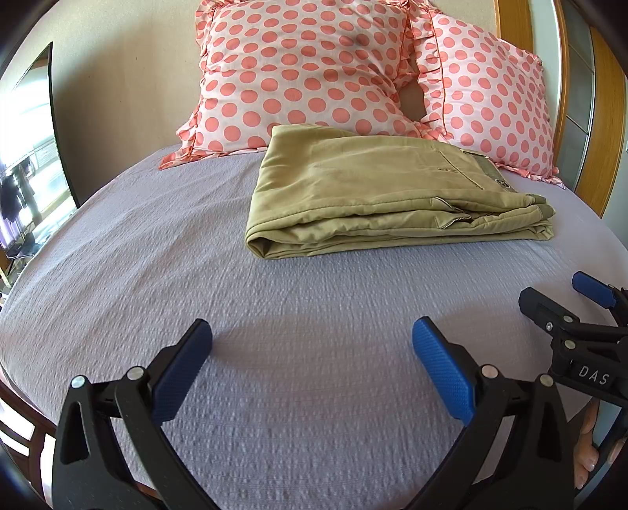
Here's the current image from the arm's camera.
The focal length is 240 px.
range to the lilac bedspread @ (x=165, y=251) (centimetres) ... 16
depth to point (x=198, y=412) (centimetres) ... 8
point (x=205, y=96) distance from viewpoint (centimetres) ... 33
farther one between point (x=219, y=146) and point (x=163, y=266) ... point (x=219, y=146)
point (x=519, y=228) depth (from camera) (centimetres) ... 17
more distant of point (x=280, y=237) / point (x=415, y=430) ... point (x=280, y=237)
